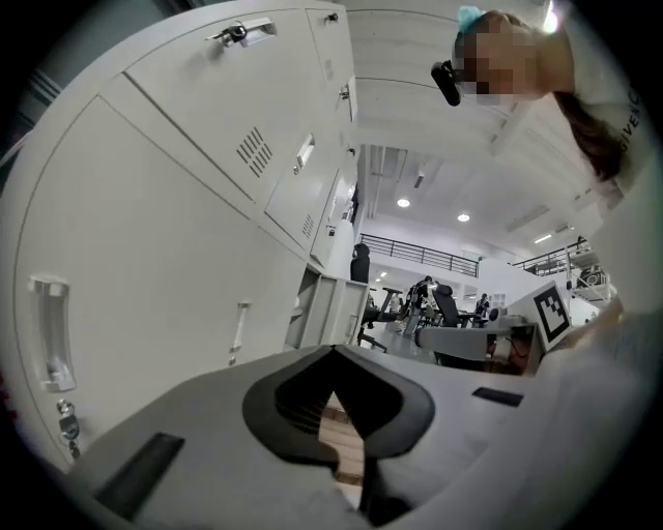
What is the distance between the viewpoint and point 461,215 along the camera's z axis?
5.04 m

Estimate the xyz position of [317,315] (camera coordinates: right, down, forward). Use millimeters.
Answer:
(-77, 249, 757)

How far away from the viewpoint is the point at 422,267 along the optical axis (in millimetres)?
5996

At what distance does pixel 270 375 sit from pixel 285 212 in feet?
1.16

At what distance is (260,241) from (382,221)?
7.08m

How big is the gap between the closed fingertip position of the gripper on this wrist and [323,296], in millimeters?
673

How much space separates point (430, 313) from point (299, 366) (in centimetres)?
377.5

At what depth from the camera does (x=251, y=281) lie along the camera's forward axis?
298mm

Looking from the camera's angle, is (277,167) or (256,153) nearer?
(256,153)

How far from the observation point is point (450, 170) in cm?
366.9

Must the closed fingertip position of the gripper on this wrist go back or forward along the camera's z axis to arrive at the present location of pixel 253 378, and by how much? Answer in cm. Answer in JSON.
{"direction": "back", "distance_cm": 5.2}

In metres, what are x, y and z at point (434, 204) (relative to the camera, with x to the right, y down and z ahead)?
(3.910, -2.358, 5.167)

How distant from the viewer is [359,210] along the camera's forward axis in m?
6.39

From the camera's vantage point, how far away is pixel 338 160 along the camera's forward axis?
24.17 inches

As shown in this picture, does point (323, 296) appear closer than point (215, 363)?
No

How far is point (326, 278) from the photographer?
79.3 cm

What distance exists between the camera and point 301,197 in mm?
410

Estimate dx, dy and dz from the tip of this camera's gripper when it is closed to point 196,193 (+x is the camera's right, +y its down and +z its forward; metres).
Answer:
(-0.178, -0.144, 0.037)

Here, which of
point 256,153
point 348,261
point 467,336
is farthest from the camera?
point 348,261

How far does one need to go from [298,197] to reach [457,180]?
5.92 metres

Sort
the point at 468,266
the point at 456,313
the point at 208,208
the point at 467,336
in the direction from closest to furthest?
1. the point at 467,336
2. the point at 208,208
3. the point at 456,313
4. the point at 468,266

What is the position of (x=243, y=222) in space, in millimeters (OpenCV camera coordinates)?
(-152, -75, 242)

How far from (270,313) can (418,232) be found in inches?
280.35

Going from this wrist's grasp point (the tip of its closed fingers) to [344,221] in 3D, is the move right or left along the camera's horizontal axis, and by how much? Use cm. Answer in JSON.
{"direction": "right", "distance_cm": 6.4}

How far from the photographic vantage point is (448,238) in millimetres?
5803

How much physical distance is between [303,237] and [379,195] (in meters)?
6.31

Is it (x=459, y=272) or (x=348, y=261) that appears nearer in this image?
(x=348, y=261)
